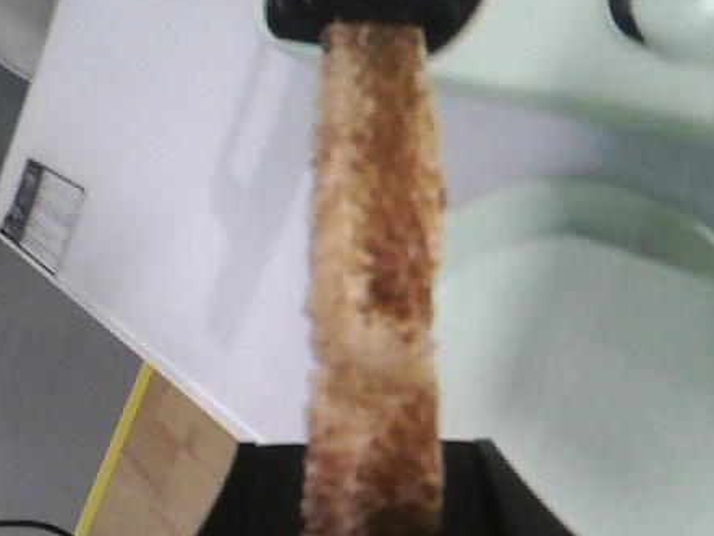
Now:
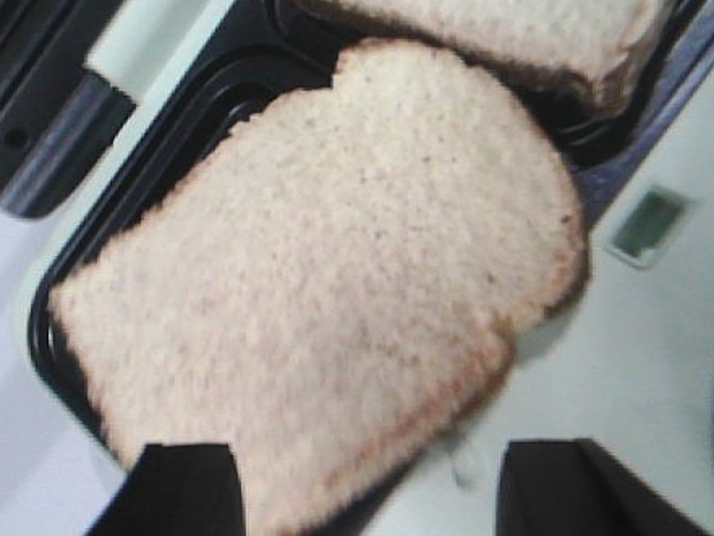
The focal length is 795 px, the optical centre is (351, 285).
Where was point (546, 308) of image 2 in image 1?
out of view
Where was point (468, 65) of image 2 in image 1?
out of view
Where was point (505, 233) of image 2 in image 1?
out of view
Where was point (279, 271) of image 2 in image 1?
out of view
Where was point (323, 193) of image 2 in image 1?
out of view
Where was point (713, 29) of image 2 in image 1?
out of view
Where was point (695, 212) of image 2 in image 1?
out of view
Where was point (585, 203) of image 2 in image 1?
out of view
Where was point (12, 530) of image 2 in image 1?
[291, 234]
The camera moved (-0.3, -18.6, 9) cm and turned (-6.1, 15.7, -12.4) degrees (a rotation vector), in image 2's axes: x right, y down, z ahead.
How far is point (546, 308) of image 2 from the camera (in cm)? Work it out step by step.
In image 1: out of view, so can't triangulate
Depth ≈ 17.7 cm
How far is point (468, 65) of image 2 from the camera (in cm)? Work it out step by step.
In image 1: out of view, so can't triangulate
Depth ≈ 19.9 cm
